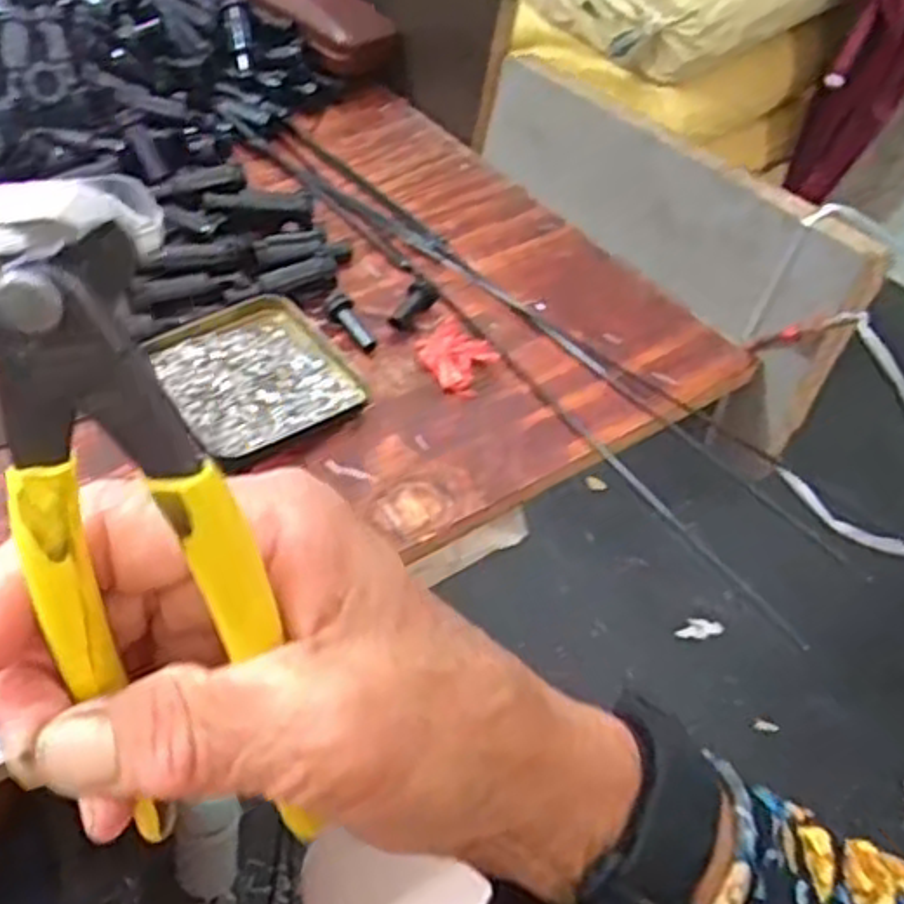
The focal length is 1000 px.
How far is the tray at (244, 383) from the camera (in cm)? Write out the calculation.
Edges: (183, 417), (331, 342)
Physical size: about 8.8 cm
Size in pixels = sqrt((331 - 183)^2 + (417 - 342)^2) = 166 px
Distance from the camera = focal length * physical size / size in pixels = 1000 * 8.8 / 166 = 53.0 cm
